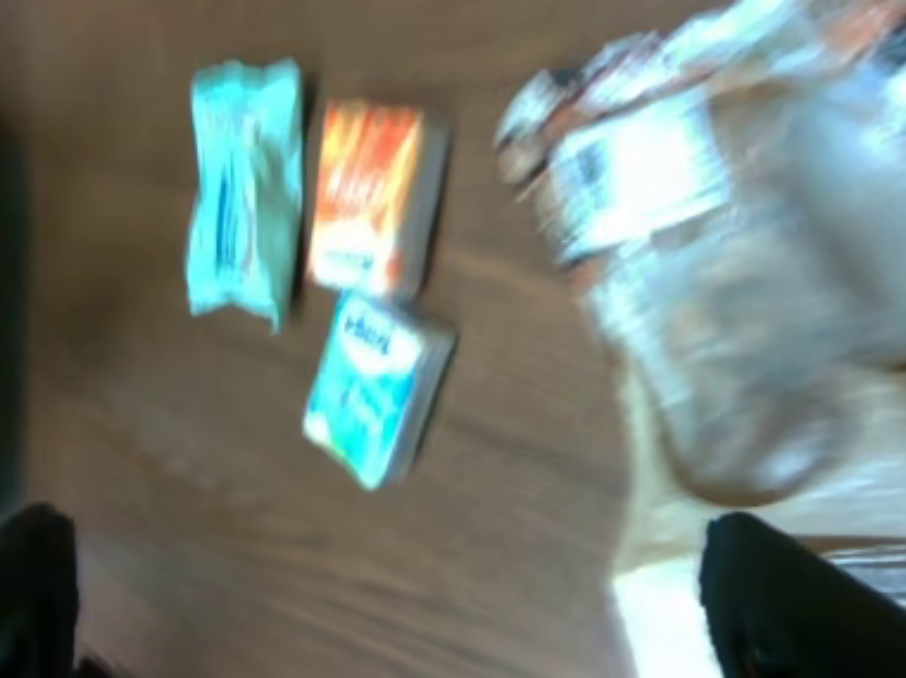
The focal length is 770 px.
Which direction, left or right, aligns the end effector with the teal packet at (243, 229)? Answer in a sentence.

The teal packet at (243, 229) is positioned to the gripper's left.

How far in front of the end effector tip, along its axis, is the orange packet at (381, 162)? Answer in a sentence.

To be level with the orange packet at (381, 162), the gripper must still advance 23.2 cm.

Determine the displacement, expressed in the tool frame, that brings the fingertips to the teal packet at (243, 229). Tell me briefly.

It's 8.3 cm left, 7.0 cm down and 28.0 cm forward.

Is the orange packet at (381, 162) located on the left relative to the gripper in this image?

yes

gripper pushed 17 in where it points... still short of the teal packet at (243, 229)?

no

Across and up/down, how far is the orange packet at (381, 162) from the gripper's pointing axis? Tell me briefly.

Move 1.3 cm left and 2.2 cm down.

